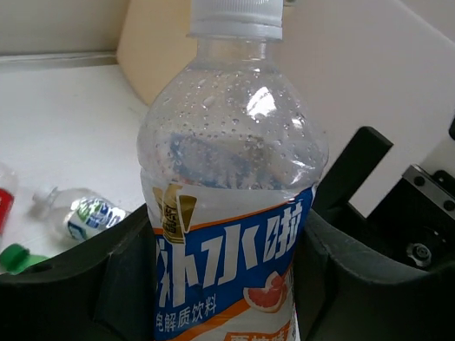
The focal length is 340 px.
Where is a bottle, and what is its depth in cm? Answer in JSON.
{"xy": [232, 147], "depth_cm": 9.5}
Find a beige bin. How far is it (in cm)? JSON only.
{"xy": [154, 49], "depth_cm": 61.8}
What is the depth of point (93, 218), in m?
0.45
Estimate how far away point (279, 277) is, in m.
0.11
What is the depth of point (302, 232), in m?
0.11
